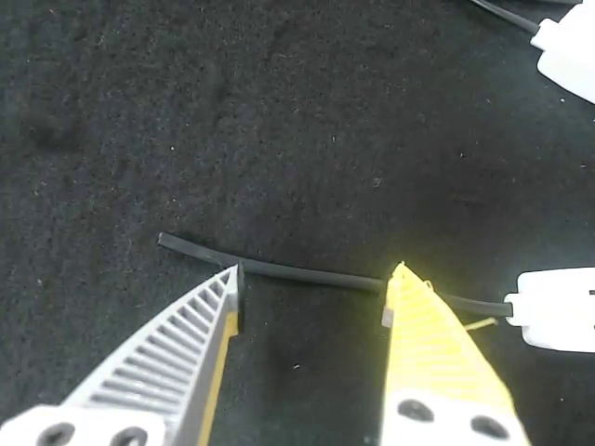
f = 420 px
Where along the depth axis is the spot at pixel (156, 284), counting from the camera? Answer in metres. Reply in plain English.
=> The spot at pixel (156, 284) has a depth from the camera of 0.15 metres.
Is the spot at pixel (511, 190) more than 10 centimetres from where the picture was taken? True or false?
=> True
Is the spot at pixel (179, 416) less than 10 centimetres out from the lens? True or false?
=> True
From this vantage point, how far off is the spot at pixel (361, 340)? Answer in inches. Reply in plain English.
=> The distance between the lens and the spot at pixel (361, 340) is 6 inches.
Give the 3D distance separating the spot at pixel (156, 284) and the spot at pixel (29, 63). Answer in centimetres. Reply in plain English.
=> Measured in 3D, the distance from the spot at pixel (156, 284) to the spot at pixel (29, 63) is 10 centimetres.
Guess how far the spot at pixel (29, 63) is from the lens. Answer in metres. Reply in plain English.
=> Looking through the camera, the spot at pixel (29, 63) is about 0.16 metres away.
